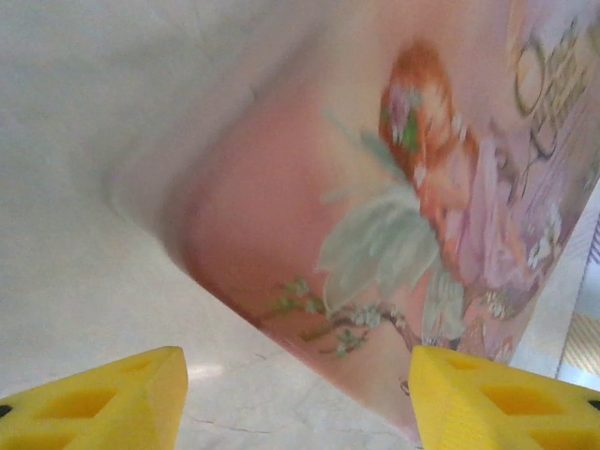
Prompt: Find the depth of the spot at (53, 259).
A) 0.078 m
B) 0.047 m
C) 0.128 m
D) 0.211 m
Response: C)

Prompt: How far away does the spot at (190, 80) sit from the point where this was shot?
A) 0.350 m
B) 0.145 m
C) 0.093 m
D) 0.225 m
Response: B)

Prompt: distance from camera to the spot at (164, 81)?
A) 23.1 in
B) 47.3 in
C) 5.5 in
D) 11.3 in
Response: C)

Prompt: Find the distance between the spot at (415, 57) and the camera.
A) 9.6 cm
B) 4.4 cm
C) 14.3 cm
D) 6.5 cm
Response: A)

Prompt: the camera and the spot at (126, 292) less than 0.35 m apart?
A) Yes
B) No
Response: A)

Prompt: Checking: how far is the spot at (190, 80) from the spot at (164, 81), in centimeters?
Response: 1.1 cm

